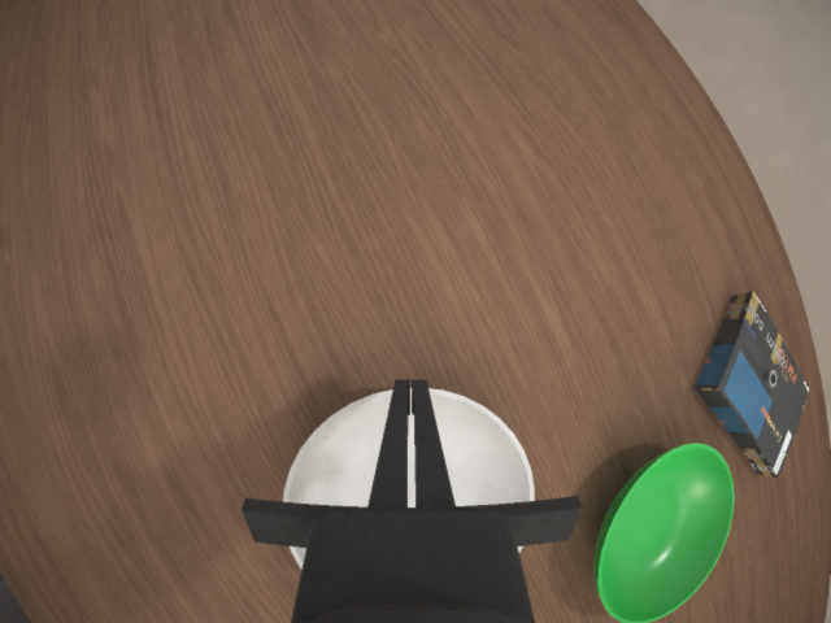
How far is the nut in front of your fingers, counting only the gripper's forward direction? A rough figure will do. 68 millimeters
need to line the fingers up with the nut, which way, left or right? Right
Is the box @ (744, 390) less than 590 millimeters away from the gripper tips or not? Yes
Operator question: how far should I jog the arm left/right and up/down to center on the bowl @ (664, 534)? A rough figure will do. Right 220 millimeters / down 180 millimeters
vertical offset, wrist-cam image, gripper line to the nut
A rough figure will do. Down 59 millimeters
How far is the point at (52, 247) from my fingertips? A rough figure will do. 292 millimeters
